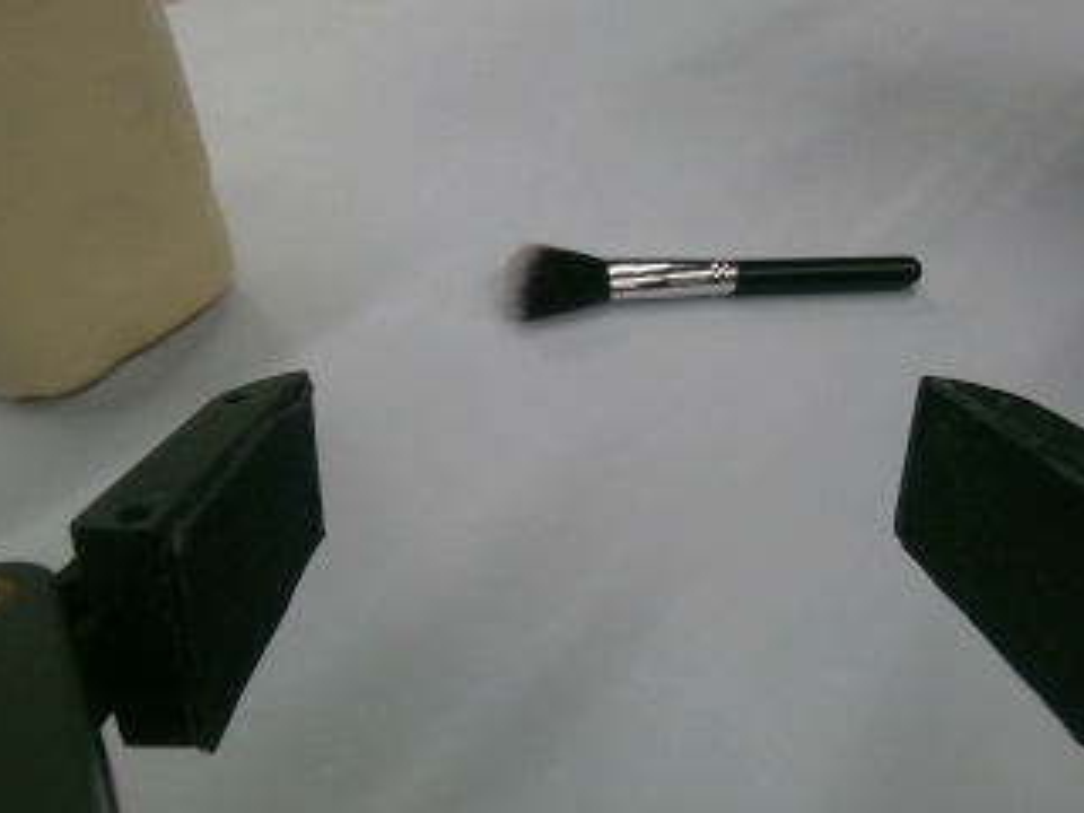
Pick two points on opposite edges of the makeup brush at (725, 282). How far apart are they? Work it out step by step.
Actual size ≈ 14.9 cm
Endpoints: (509, 282), (912, 282)
Apparent size = 912 - 509 = 403 px
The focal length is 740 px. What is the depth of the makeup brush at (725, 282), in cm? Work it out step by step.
Distance from the camera = focal length · actual size / apparent size = 740 · 14.9 / 403 = 27.4 cm
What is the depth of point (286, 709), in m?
0.169
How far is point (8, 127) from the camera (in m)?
0.156
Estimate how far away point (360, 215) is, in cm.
27.7
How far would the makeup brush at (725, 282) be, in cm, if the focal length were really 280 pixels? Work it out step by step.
Distance from the camera = focal length · actual size / apparent size = 280 · 14.9 / 403 = 10.4 cm
